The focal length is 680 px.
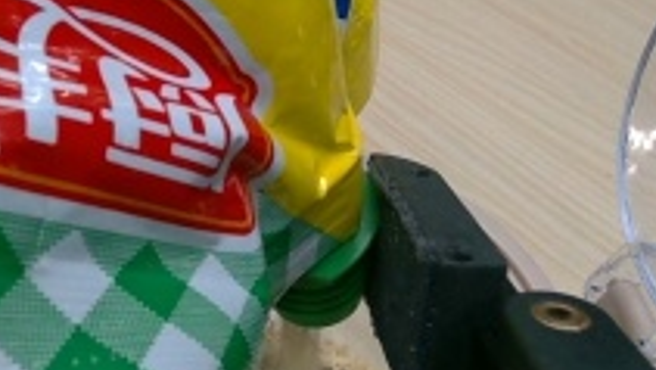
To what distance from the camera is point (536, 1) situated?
426 millimetres

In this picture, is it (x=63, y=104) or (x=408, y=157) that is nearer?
(x=63, y=104)

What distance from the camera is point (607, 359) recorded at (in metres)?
0.071

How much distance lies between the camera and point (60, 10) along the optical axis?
0.057m

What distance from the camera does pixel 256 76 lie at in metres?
0.072

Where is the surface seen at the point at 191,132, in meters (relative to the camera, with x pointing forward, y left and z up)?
(0.062, 0.013, 0.005)

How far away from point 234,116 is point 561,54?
35.0 cm

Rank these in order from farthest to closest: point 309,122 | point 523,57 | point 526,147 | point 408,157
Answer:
1. point 523,57
2. point 526,147
3. point 408,157
4. point 309,122

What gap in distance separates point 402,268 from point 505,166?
0.227 metres

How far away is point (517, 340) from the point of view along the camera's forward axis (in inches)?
2.89

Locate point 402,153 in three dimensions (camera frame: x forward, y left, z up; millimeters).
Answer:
(292, -30, 13)

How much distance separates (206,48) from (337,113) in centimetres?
2.0

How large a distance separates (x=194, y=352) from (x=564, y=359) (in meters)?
0.036

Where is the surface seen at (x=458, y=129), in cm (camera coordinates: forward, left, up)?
(31.5, -5.8, 2.6)

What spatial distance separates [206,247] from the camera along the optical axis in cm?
6.6

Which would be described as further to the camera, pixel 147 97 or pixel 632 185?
pixel 632 185

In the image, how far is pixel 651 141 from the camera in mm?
102

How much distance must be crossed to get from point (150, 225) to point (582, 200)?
26.7 centimetres

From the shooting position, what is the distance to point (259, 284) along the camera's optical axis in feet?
0.232

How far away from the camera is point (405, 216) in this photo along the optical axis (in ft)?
0.293

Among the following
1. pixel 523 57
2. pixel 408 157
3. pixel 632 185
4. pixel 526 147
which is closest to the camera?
pixel 632 185

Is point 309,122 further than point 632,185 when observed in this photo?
No
